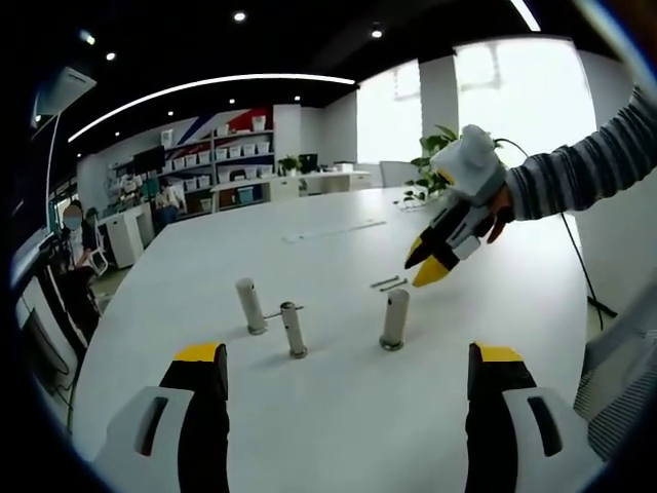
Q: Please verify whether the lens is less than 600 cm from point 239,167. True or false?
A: True.
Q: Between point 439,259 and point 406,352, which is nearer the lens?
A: Point 406,352.
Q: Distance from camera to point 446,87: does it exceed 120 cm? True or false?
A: True.
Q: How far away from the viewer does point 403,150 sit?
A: 325.0 cm.
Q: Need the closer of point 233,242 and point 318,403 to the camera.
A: Point 318,403.
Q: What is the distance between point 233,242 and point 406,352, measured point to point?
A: 47.8 cm.
